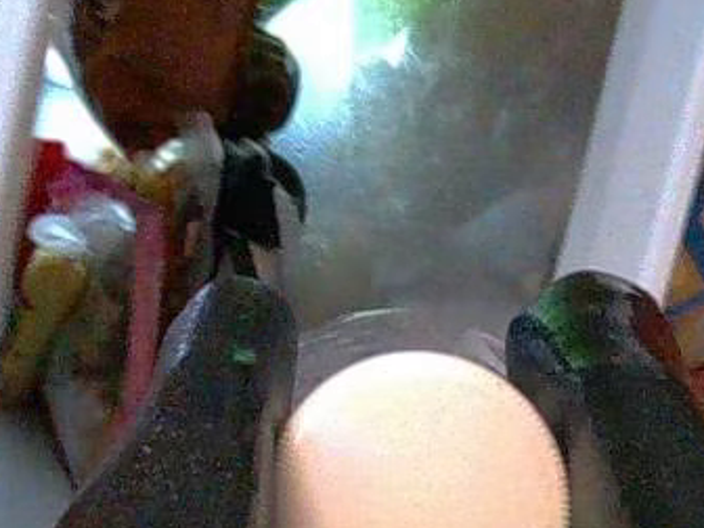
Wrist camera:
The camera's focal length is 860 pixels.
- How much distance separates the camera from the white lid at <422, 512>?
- 7.6 centimetres.
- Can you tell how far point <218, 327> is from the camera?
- 8.6 centimetres or so.
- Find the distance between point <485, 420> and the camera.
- About 7.7 centimetres.
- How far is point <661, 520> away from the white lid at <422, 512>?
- Just about 2.1 centimetres.
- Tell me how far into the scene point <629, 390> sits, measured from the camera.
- Point <629, 390> sits about 7.5 centimetres away.
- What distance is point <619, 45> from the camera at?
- I'd estimate 23.3 centimetres.
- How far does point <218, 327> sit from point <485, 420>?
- They're about 2.8 centimetres apart.
